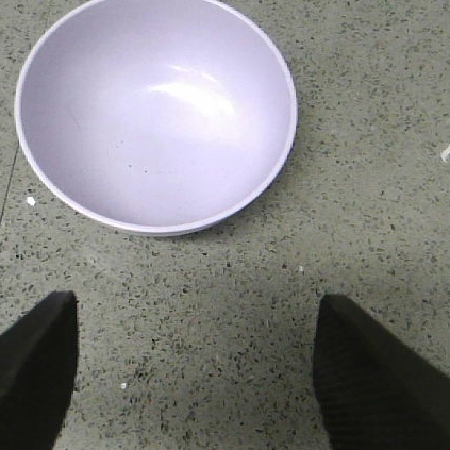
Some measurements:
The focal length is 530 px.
Question: Check the wrist cam and decide if the hand goes up or down to aim at the bowl.
Answer: up

Question: Where is the bowl left-right relative to the gripper fingers, and how far, in centimeters? No need to be exact. Just the number. Use signs: + is right.
Answer: -2

Question: Looking down the gripper's axis, how far ahead of the tips is the bowl, in centimeters? No need to be exact. Just the number.
Answer: 20

